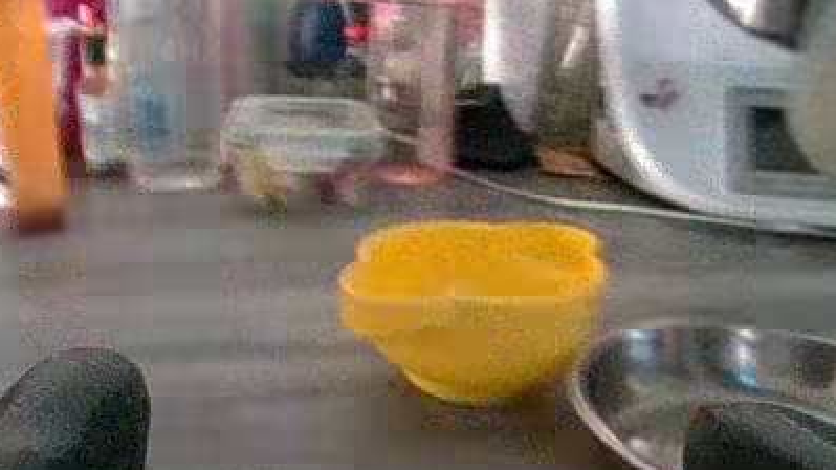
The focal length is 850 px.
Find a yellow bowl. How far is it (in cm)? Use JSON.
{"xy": [482, 309], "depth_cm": 31.3}
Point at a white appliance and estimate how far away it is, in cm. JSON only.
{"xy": [692, 120], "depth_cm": 60.8}
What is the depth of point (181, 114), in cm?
66.1
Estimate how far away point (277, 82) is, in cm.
79.9
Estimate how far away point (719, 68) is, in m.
0.620
